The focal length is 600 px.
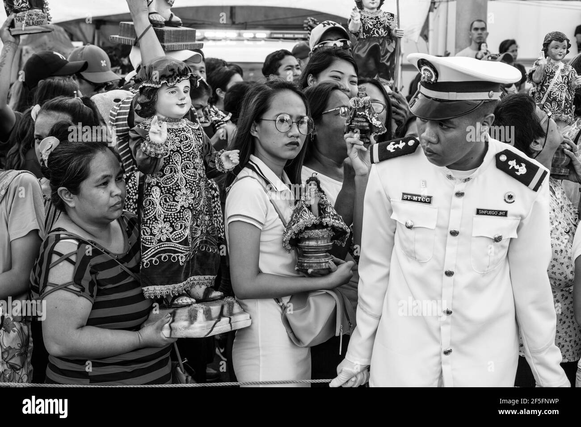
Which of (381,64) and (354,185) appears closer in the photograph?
(354,185)

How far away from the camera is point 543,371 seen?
7.04 ft

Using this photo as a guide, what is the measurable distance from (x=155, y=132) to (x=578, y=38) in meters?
8.28

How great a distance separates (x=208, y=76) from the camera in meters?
5.66

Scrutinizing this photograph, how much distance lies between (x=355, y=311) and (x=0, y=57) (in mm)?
2402

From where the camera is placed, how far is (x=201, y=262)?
2518 millimetres

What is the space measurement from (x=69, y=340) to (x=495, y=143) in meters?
1.73

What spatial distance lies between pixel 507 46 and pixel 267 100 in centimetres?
599

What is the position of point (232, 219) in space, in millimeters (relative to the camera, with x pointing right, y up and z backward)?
(-236, -23, -2410)

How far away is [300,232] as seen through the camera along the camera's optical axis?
2.44 m

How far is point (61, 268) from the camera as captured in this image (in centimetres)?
221

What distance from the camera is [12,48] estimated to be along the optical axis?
3322 mm

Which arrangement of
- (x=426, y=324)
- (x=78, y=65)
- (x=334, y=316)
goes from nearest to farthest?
(x=426, y=324) < (x=334, y=316) < (x=78, y=65)

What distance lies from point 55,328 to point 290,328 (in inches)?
35.5

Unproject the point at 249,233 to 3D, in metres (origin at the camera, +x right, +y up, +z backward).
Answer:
(-0.16, -0.08, -2.39)

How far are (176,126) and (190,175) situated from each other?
22 cm

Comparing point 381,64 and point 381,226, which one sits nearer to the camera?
point 381,226

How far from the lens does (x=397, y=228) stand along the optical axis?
2.18 m

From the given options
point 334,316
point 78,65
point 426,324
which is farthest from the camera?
point 78,65

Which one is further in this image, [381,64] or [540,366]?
[381,64]

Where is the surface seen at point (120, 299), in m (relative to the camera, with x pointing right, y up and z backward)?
(-0.67, -0.34, -2.35)

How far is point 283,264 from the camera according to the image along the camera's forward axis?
8.26 ft

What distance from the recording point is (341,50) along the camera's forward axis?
138 inches
